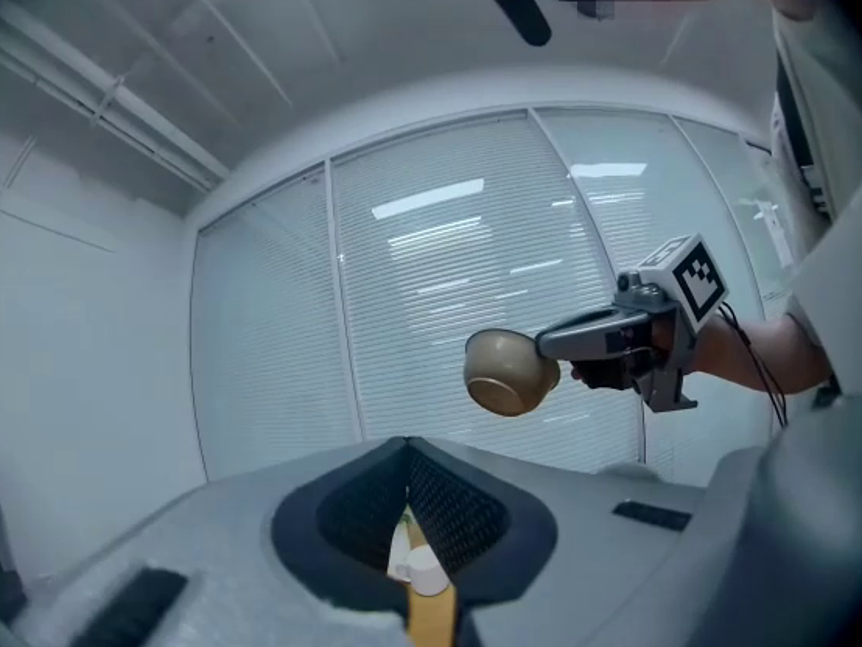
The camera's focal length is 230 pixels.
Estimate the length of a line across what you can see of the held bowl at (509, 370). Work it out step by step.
Real size ≈ 8.4 cm
Opposite edges: (474, 401), (535, 340)
Size in pixels = √((535 − 474)² + (401 − 340)²) = 86 px
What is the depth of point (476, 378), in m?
0.217
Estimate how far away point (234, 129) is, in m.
1.451
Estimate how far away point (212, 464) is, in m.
1.028
